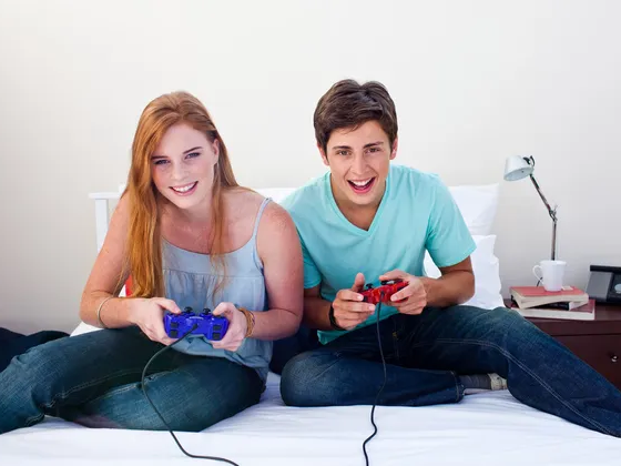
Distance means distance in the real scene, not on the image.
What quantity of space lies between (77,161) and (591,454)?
1.83 m

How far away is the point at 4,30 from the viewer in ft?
7.14

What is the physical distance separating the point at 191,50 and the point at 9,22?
0.61 m

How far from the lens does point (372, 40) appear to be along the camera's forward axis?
2178 mm

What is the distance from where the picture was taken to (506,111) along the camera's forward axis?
2.21m

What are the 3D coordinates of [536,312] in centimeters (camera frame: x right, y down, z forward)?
(66, 23, 191)

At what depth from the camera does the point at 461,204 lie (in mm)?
2009

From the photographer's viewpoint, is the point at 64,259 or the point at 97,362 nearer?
the point at 97,362

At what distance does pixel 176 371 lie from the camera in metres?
1.25

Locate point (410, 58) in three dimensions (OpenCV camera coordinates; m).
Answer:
(0.34, -0.58, 2.19)

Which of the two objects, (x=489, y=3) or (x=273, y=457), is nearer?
(x=273, y=457)

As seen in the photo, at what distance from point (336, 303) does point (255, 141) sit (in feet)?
3.40

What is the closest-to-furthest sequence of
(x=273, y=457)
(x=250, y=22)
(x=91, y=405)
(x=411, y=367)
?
(x=273, y=457) < (x=91, y=405) < (x=411, y=367) < (x=250, y=22)

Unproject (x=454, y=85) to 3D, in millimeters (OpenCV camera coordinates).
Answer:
(483, -494, 2198)

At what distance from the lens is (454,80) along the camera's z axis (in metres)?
2.20

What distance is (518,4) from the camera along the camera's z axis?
2.17 meters

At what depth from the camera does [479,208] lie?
2020 millimetres

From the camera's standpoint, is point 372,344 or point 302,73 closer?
point 372,344

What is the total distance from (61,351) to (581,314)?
1.39 meters

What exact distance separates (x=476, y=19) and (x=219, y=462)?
5.69 feet

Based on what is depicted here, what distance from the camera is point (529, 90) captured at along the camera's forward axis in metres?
2.20

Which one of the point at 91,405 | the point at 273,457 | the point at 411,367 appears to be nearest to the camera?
the point at 273,457

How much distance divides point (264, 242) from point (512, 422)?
589 millimetres
